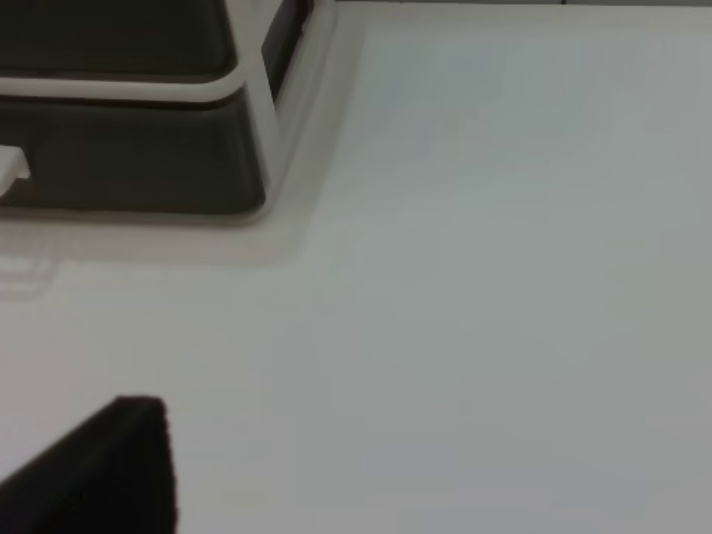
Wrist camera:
**In the left-right direction, how far is the bottom drawer seen at (124, 153) from the fingers? (in millimeters)**
Left: 163 millimeters.

**how far forward must the claw go to be level with the bottom drawer seen at (124, 153)
(in millimeters)**
~334 millimeters.

